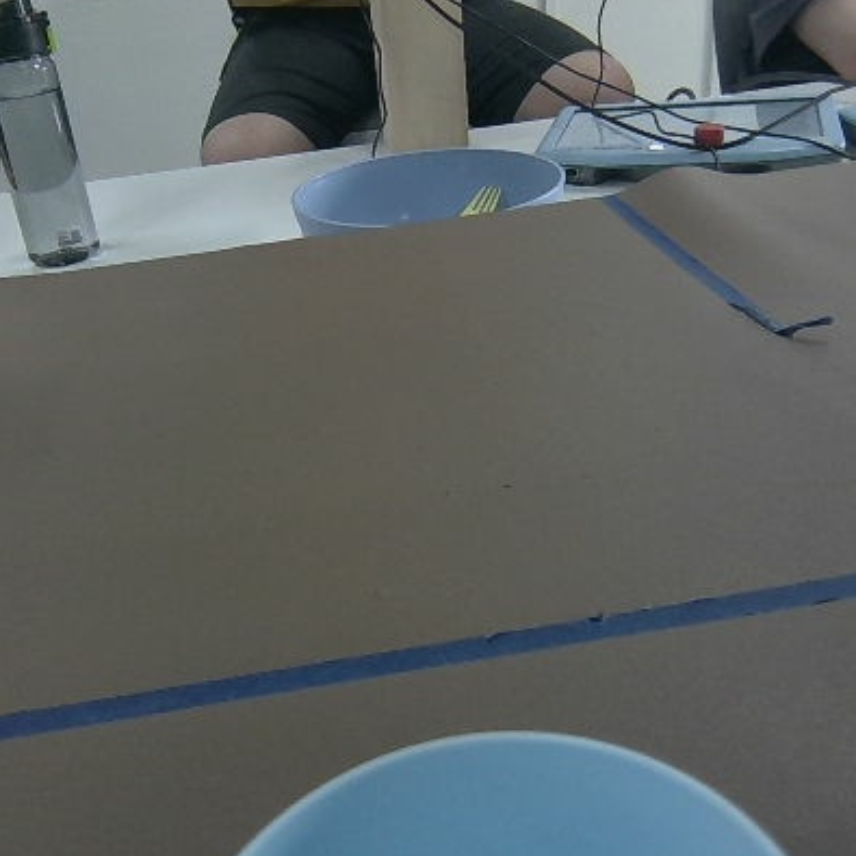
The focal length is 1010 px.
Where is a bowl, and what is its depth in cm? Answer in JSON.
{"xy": [417, 185], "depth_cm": 80.2}
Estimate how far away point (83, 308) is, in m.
0.563
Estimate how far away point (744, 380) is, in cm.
41.5
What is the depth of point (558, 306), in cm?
49.8
